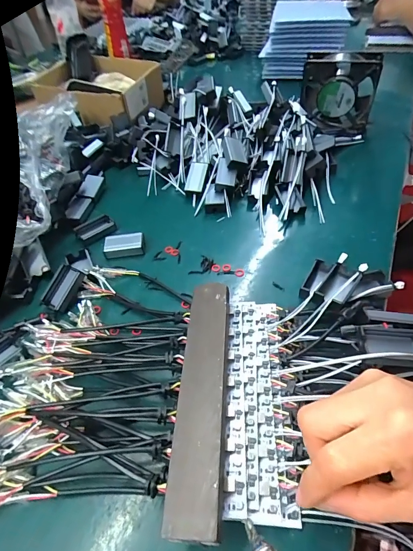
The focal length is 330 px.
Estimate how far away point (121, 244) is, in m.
0.42
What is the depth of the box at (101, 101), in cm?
64.2
